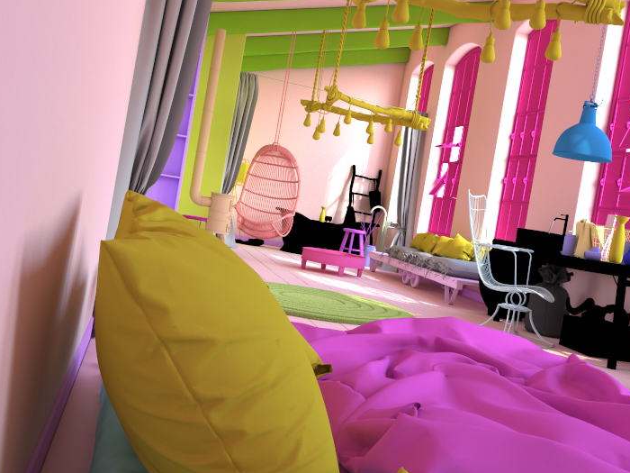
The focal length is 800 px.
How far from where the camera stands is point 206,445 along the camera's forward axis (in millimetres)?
1508

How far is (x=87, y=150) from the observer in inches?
90.1

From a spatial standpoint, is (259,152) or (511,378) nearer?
(511,378)

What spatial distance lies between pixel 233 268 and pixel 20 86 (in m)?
0.70

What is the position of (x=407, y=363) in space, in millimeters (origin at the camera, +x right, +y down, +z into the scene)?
(313, 429, 2696)

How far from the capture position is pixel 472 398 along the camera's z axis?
2.36 meters

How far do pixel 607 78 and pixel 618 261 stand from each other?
2675mm

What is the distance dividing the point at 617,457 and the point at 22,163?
160 centimetres

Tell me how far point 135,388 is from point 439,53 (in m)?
12.5

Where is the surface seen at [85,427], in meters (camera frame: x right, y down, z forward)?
(-0.78, 0.65, 2.76)

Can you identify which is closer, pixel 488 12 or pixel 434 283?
pixel 488 12

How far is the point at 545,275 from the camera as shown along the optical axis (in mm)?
7661

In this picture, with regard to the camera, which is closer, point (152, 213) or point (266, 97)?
point (152, 213)

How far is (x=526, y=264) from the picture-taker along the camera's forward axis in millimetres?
8380

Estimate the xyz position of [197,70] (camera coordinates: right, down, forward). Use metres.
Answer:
(-1.32, -1.87, 9.06)

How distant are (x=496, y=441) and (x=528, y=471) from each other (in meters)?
0.10

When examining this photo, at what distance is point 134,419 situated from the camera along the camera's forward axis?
1557 mm

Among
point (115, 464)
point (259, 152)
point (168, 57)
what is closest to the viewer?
point (115, 464)

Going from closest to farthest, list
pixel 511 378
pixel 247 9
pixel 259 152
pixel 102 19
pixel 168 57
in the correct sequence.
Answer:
pixel 102 19, pixel 511 378, pixel 168 57, pixel 247 9, pixel 259 152

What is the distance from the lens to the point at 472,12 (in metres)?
5.46

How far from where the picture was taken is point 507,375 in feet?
9.22

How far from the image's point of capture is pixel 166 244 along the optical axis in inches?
59.7

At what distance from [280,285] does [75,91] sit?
6.10 meters
